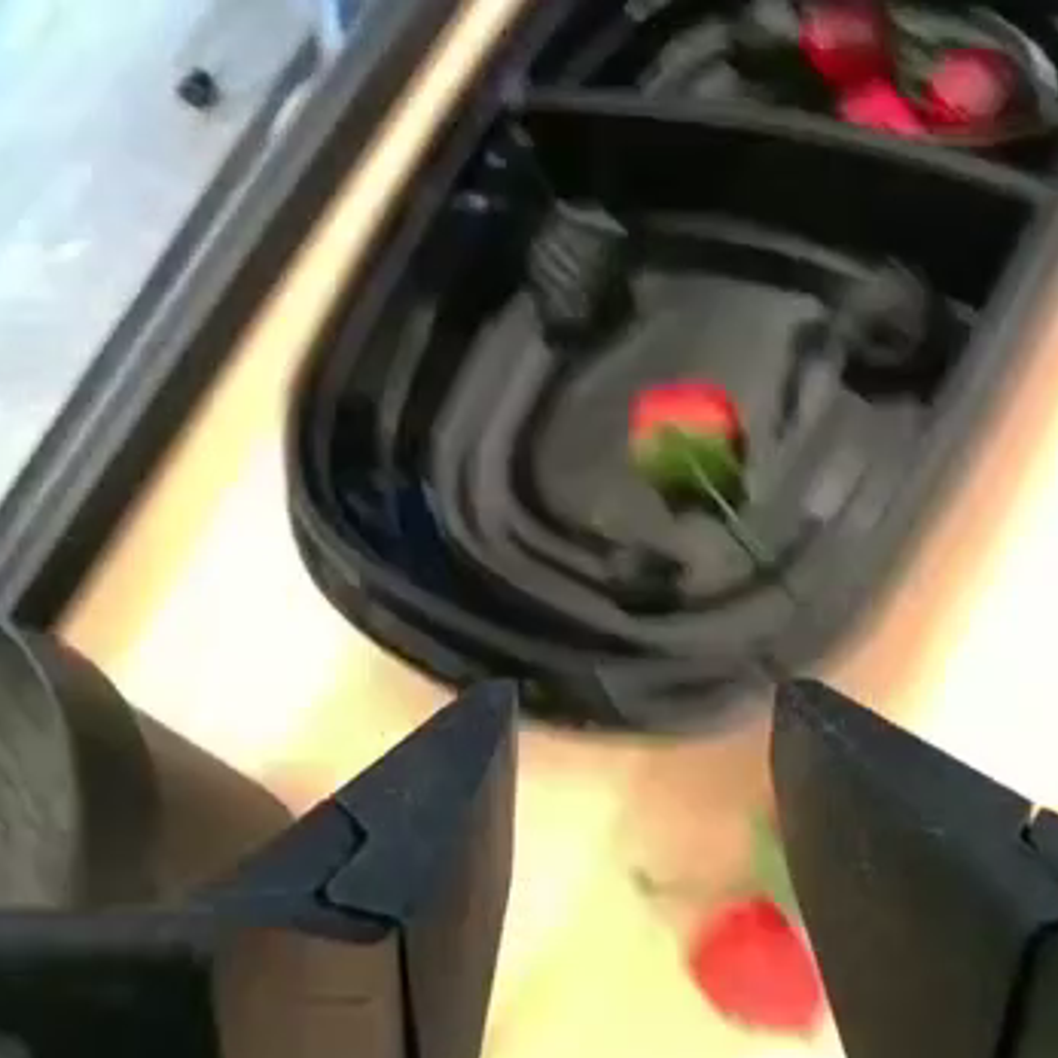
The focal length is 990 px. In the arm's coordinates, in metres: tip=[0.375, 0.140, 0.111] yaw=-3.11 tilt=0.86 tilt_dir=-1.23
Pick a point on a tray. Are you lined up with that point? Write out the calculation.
Tray: at (379, 519)
Going straight down, the gripper lands at: (779, 877)
Gap right in the picture ≈ -0.084 m
Gap up in the picture ≈ 0.086 m
Picture right, in the arm's axes = (cos(yaw), sin(yaw)) = (cos(-3.11), sin(-3.11)) = (-1.000, -0.032)
Picture up, in the arm's axes = (-sin(yaw), cos(yaw)) = (0.032, -1.000)
Move = gap right × picture right + gap up × picture up = -0.084 × (-1.000, -0.032) + 0.086 × (0.032, -1.000) = (0.087, -0.083) m
New position = tip + move = (0.375, 0.140) + (0.087, -0.083) = (0.462, 0.057) m
Length of the move = √(0.087² + (-0.083)²) = 0.120 m
Lined up (within 0.02 m)? 0.120 ≥ 0.02, so no
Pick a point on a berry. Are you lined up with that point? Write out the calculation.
Berry: at (684, 428)
Going straight down, the gripper lands at: (779, 877)
Gap right in the picture ≈ -0.007 m
Gap up in the picture ≈ 0.095 m
Picture right, in the arm's axes = (cos(yaw), sin(yaw)) = (cos(-3.11), sin(-3.11)) = (-1.000, -0.032)
Picture up, in the arm's axes = (-sin(yaw), cos(yaw)) = (0.032, -1.000)
Move = gap right × picture right + gap up × picture up = -0.007 × (-1.000, -0.032) + 0.095 × (0.032, -1.000) = (0.010, -0.095) m
New position = tip + move = (0.375, 0.140) + (0.010, -0.095) = (0.385, 0.045) m
Length of the move = √(0.010² + (-0.095)²) = 0.096 m
Lined up (within 0.02 m)? 0.096 ≥ 0.02, so no
